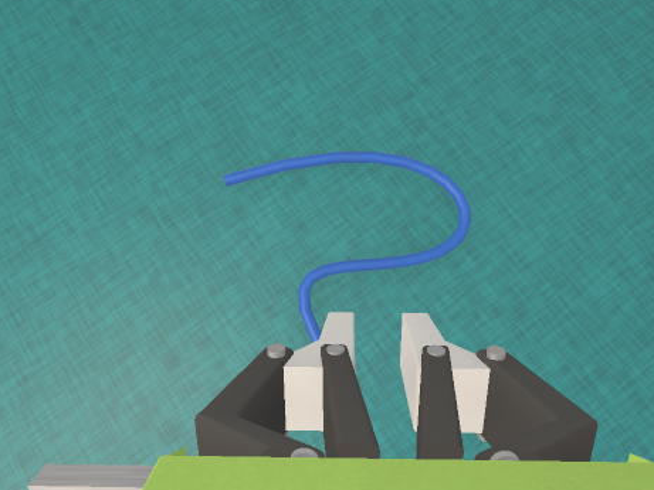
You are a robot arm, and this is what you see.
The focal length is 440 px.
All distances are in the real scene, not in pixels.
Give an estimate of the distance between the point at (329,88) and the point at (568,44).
about 0.143 m

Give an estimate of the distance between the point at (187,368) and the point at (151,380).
about 0.020 m

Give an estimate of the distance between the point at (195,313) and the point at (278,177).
about 0.087 m

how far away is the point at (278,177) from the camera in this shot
about 0.250 m

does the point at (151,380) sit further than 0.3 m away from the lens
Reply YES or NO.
NO

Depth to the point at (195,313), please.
about 0.236 m

